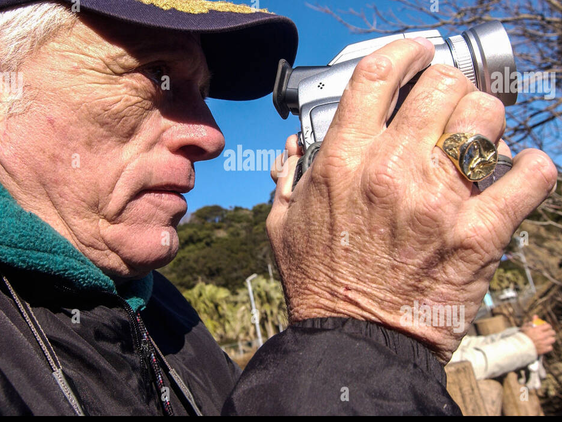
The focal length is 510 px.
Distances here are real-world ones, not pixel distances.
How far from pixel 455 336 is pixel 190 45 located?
43.9 inches

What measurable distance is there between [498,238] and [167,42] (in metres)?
1.05

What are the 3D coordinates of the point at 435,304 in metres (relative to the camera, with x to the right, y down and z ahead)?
(0.34, 0.20, 1.14)

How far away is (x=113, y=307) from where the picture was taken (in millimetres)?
1424

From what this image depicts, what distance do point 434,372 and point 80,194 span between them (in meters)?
0.98

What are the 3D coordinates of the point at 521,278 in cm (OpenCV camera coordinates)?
(398, 110, 872)

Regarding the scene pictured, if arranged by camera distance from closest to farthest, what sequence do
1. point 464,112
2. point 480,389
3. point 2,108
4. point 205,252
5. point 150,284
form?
point 464,112
point 2,108
point 150,284
point 480,389
point 205,252

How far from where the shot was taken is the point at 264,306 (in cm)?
1981

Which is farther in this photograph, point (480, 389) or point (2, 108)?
point (480, 389)

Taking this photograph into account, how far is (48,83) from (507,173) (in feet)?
3.87

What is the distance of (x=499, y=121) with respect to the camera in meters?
1.16

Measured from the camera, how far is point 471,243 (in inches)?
43.5

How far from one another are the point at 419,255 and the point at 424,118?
0.97 ft

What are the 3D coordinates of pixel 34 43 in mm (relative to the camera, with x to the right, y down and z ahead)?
(-676, -457, 1348)

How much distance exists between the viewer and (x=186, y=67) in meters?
1.57

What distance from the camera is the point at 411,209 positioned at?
1.10 metres

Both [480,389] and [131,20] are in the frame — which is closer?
[131,20]

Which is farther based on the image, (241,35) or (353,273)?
(241,35)

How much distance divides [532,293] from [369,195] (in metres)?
6.28

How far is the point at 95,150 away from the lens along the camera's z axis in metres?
1.38

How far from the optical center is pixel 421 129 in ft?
3.67

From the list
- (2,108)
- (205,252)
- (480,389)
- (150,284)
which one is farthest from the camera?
(205,252)

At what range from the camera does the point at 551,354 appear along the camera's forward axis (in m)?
6.01
